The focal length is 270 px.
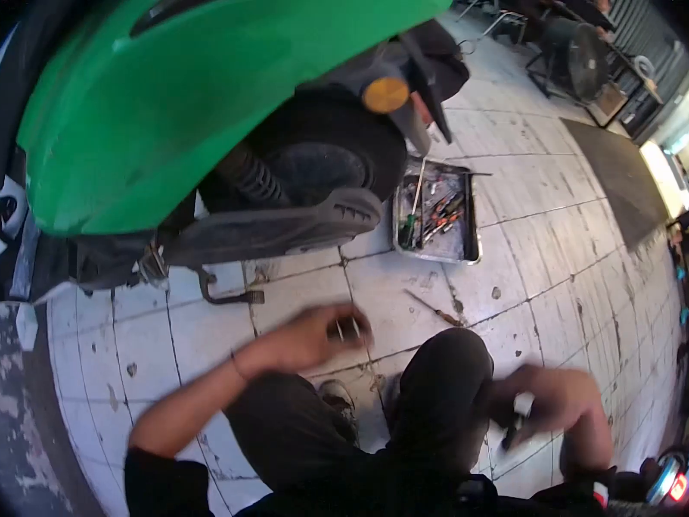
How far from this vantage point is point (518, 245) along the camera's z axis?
32.21 inches

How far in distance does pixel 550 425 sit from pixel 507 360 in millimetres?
683

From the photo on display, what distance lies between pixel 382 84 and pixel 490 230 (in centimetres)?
74.6

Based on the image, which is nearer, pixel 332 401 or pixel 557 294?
pixel 332 401

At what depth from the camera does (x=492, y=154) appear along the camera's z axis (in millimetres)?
955

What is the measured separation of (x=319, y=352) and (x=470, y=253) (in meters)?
0.668

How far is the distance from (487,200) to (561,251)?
0.419m

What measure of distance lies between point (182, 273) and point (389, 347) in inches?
27.30

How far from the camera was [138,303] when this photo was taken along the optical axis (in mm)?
705

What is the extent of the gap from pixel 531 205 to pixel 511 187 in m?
0.116

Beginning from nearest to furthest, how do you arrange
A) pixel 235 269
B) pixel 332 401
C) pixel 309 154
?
pixel 309 154
pixel 332 401
pixel 235 269

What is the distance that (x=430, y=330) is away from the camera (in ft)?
2.393

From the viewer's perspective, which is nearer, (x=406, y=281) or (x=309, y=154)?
(x=309, y=154)

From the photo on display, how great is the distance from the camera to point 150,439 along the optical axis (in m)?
0.224

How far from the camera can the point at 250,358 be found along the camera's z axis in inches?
9.53

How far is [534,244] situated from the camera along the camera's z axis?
0.826m

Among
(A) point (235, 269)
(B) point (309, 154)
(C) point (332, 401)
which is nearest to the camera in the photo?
(B) point (309, 154)

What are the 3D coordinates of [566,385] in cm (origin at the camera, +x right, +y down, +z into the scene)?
(19.6, 10.9, 14.9)

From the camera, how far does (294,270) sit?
30.20 inches

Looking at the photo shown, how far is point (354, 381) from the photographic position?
2.223ft

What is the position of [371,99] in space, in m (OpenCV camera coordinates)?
(0.031, -0.182, 0.263)

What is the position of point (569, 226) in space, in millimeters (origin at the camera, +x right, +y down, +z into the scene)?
(1024, -157, 871)
